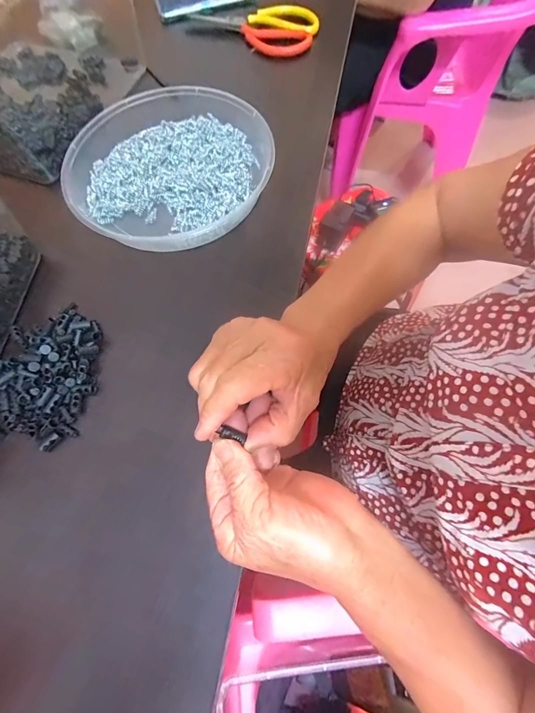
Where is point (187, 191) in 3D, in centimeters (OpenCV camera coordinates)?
(-9.4, -19.4, 37.9)

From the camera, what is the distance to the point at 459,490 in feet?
0.711

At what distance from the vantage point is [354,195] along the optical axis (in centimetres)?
78.8

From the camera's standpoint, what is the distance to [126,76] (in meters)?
0.490

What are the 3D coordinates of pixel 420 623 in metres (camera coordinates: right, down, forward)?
(0.092, 0.161, 0.195)

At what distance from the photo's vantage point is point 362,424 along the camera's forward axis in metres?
0.343

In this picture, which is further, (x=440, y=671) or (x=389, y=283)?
(x=389, y=283)

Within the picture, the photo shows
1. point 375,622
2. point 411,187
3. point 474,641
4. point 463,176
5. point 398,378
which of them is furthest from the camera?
point 411,187

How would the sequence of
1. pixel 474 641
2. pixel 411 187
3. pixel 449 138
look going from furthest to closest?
pixel 411 187 > pixel 449 138 > pixel 474 641

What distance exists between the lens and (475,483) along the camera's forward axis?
0.208 m

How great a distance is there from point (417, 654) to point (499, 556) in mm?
77

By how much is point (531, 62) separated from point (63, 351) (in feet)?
6.785

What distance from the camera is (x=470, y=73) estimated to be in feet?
3.016

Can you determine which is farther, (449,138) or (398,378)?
(449,138)

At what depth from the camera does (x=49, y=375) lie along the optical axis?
0.948ft

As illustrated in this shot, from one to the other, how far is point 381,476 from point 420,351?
0.422 ft

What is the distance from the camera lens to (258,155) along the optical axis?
39.7 cm

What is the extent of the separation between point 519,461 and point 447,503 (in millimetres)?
61

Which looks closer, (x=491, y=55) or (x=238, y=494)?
(x=238, y=494)

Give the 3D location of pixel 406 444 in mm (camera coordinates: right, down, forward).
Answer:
(121, 77, 282)

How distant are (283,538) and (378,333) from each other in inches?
14.16

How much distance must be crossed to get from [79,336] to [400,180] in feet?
4.781

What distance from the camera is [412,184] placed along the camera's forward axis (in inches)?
53.34
